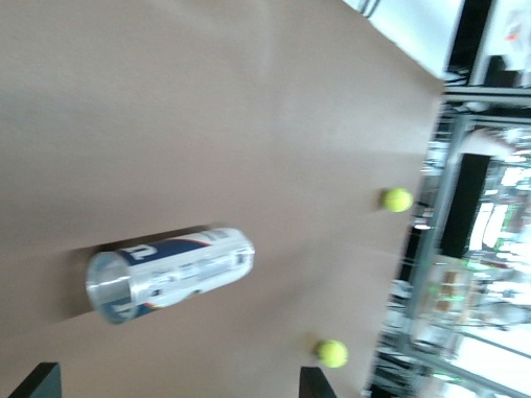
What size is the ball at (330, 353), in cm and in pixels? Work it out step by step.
Physical size ≈ 7.9 cm
Endpoints: (316, 353), (347, 353)
Size in pixels = 347 - 316 = 31 px
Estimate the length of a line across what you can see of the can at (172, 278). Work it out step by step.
Physical size ≈ 7.0 cm
Endpoints: (164, 240), (177, 302)
Size in pixels = √((177 - 164)² + (302 - 240)²) = 63 px
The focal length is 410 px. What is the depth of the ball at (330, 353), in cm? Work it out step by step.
Distance from the camera = focal length × physical size / size in pixels = 410 × 7.9 / 31 = 104.5 cm
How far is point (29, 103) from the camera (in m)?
0.341
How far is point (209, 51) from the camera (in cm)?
48.4
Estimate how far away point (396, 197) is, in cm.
110.4
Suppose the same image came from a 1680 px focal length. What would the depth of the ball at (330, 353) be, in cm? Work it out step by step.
Distance from the camera = focal length × physical size / size in pixels = 1680 × 7.9 / 31 = 428.1 cm
